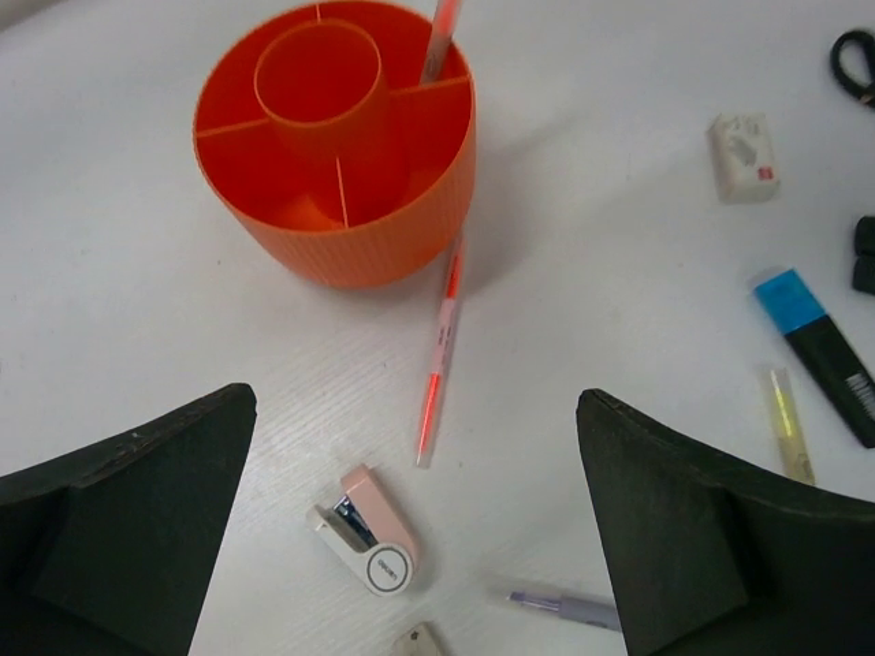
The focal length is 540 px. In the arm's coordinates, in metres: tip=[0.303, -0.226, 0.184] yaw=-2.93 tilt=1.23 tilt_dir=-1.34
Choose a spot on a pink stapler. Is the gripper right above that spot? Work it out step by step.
Pink stapler: pixel (367, 528)
Going straight down, the gripper lands at: (442, 465)
Error right in the image ~ -0.038 m
Error up in the image ~ -0.034 m
Image right, in the arm's axes = (cos(yaw), sin(yaw)) = (cos(-2.93), sin(-2.93)) = (-0.978, -0.210)
Image up, in the arm's axes = (-sin(yaw), cos(yaw)) = (0.210, -0.978)
Move = error right * image right + error up * image up = -0.038 * (-0.978, -0.210) + (-0.034) * (0.210, -0.978) = (0.030, 0.041) m
Target = tip + move = (0.303, -0.226) + (0.030, 0.041) = (0.333, -0.185) m
Distance to move = sqrt(0.030**2 + 0.041**2) = 0.051 m
Lined up (within 0.02 m)? 0.051 >= 0.02, so no
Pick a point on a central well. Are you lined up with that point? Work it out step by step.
Central well: pixel (317, 71)
Going straight down, the gripper lands at: (442, 465)
Error right in the image ~ -0.059 m
Error up in the image ~ 0.188 m
Image right, in the arm's axes = (cos(yaw), sin(yaw)) = (cos(-2.93), sin(-2.93)) = (-0.978, -0.210)
Image up, in the arm's axes = (-sin(yaw), cos(yaw)) = (0.210, -0.978)
Move = error right * image right + error up * image up = -0.059 * (-0.978, -0.210) + 0.188 * (0.210, -0.978) = (0.097, -0.171) m
Target = tip + move = (0.303, -0.226) + (0.097, -0.171) = (0.400, -0.397) m
Distance to move = sqrt(0.097**2 + (-0.171)**2) = 0.197 m
Lined up (within 0.02 m)? 0.197 >= 0.02, so no
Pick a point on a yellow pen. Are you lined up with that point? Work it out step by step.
Yellow pen: pixel (789, 428)
Going straight down, the gripper lands at: (442, 465)
Error right in the image ~ 0.193 m
Error up in the image ~ 0.018 m
Image right, in the arm's axes = (cos(yaw), sin(yaw)) = (cos(-2.93), sin(-2.93)) = (-0.978, -0.210)
Image up, in the arm's axes = (-sin(yaw), cos(yaw)) = (0.210, -0.978)
Move = error right * image right + error up * image up = 0.193 * (-0.978, -0.210) + 0.018 * (0.210, -0.978) = (-0.185, -0.058) m
Target = tip + move = (0.303, -0.226) + (-0.185, -0.058) = (0.118, -0.284) m
Distance to move = sqrt((-0.185)**2 + (-0.058)**2) = 0.194 m
Lined up (within 0.02 m)? 0.194 >= 0.02, so no
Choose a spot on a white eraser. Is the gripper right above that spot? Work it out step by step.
White eraser: pixel (743, 156)
Going straight down, the gripper lands at: (442, 465)
Error right in the image ~ 0.191 m
Error up in the image ~ 0.185 m
Image right, in the arm's axes = (cos(yaw), sin(yaw)) = (cos(-2.93), sin(-2.93)) = (-0.978, -0.210)
Image up, in the arm's axes = (-sin(yaw), cos(yaw)) = (0.210, -0.978)
Move = error right * image right + error up * image up = 0.191 * (-0.978, -0.210) + 0.185 * (0.210, -0.978) = (-0.148, -0.221) m
Target = tip + move = (0.303, -0.226) + (-0.148, -0.221) = (0.155, -0.447) m
Distance to move = sqrt((-0.148)**2 + (-0.221)**2) = 0.266 m
Lined up (within 0.02 m)? 0.266 >= 0.02, so no
